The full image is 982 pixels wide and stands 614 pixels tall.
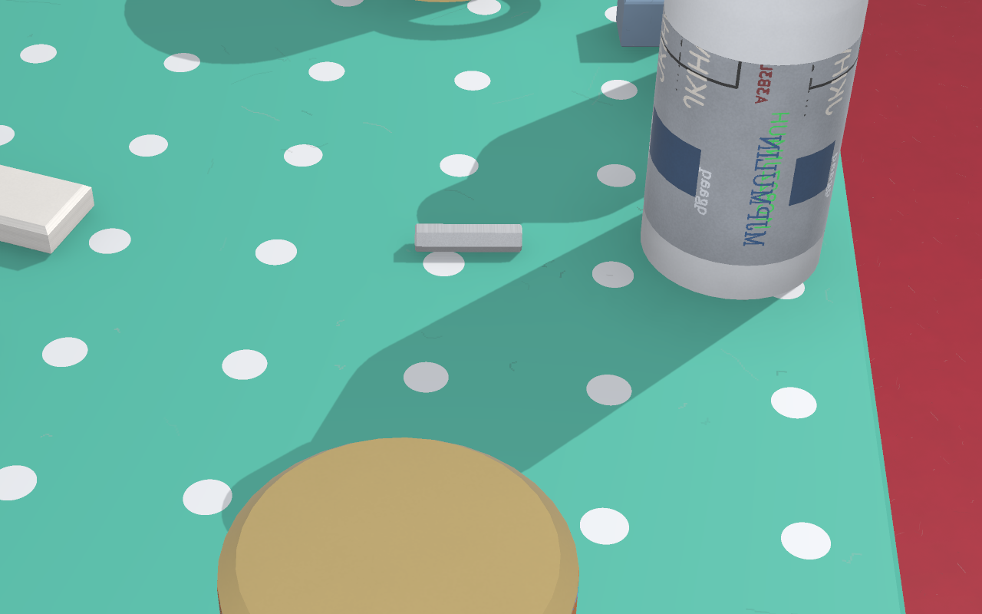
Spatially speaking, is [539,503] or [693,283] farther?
[693,283]

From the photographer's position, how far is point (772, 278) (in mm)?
578

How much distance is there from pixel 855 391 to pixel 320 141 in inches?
8.95

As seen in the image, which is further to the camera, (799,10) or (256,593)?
(799,10)

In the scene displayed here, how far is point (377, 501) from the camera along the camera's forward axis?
0.356 meters

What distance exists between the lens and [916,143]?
7.480 ft

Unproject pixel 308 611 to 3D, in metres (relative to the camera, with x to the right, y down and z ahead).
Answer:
(-0.036, 0.060, 0.333)

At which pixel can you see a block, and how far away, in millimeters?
[639,22], 698 millimeters

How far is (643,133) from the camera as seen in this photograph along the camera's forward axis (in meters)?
0.658

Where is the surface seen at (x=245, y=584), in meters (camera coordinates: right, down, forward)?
(-0.049, 0.055, 0.338)

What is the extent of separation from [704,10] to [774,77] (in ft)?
0.099

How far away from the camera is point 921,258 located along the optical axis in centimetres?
208.9

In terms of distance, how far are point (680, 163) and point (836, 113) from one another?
52 mm

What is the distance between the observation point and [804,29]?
20.25 inches

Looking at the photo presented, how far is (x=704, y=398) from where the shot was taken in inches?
21.41

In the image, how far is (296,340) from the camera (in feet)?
1.839

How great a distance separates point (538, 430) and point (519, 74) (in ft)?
0.674

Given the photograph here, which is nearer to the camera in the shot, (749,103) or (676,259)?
(749,103)
